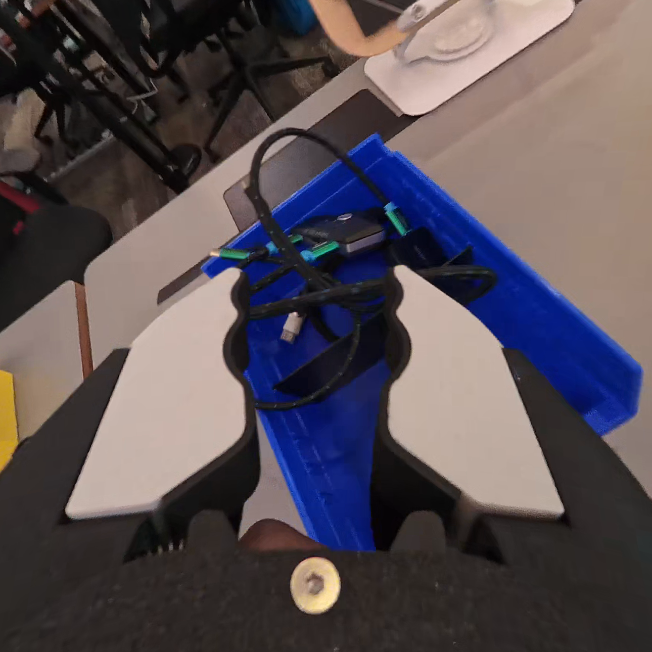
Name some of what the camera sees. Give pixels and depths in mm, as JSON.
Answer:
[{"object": "switch", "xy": [351, 234], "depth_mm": 329}, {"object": "blue bin", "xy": [535, 321], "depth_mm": 295}]

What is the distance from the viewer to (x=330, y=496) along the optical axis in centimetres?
30.5

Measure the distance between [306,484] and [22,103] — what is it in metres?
4.193

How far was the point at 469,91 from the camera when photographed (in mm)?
476

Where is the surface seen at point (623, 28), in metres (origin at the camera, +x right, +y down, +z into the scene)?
(0.320, -0.321, 0.422)

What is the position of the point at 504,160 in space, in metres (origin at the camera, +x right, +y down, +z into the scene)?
(0.188, -0.176, 0.421)

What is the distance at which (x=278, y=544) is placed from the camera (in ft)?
0.625

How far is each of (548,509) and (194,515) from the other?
54mm

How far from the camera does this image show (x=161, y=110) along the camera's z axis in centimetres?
219.4

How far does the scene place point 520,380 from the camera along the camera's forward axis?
0.277 ft

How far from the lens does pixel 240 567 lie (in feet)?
0.172

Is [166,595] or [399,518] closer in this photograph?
[166,595]

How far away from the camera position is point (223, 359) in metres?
0.089

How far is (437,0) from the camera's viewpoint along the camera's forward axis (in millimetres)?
358

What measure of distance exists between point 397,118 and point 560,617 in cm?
55.3

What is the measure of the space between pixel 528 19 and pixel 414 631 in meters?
0.636
